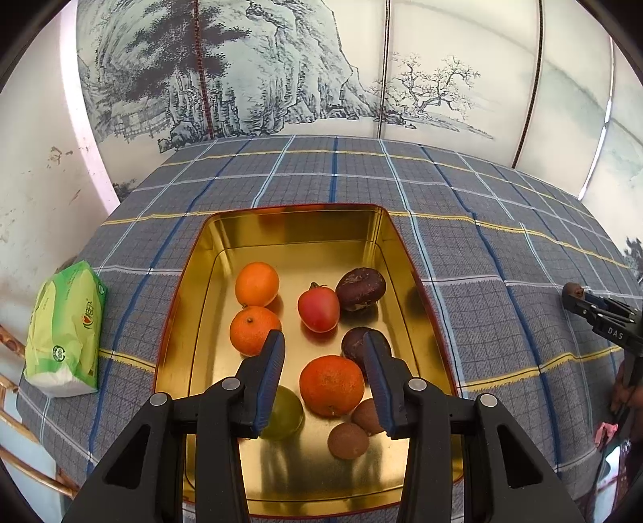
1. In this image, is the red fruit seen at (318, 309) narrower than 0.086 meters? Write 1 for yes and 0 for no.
1
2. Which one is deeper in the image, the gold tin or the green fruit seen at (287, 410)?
gold tin
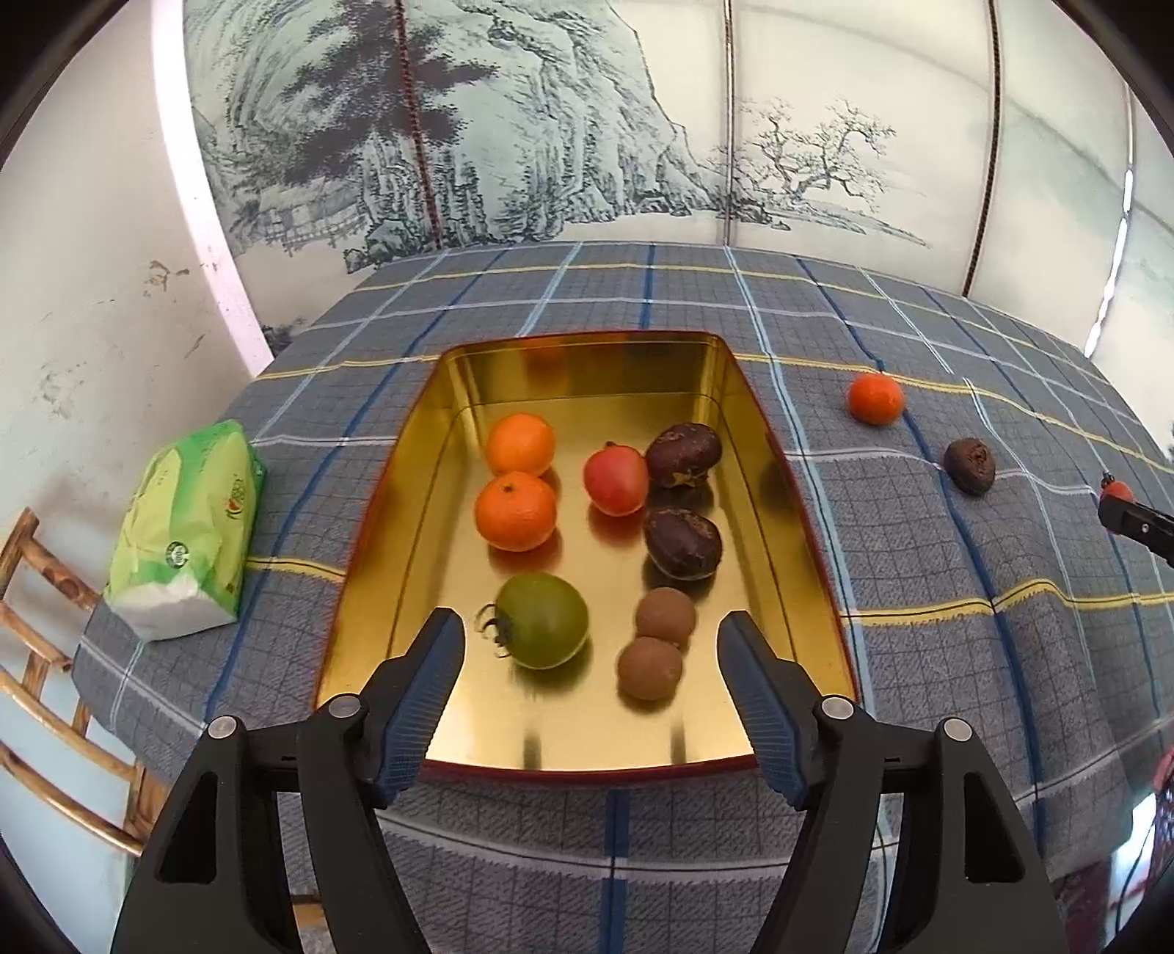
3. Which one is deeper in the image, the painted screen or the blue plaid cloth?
painted screen
